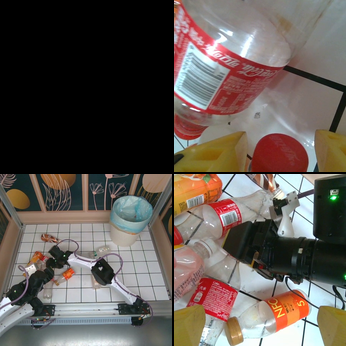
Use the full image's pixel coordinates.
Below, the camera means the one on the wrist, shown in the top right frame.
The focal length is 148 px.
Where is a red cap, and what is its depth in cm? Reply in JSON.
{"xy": [279, 157], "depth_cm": 7.3}
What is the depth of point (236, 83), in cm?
7.0
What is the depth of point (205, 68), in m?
0.063
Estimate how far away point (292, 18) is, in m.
0.098
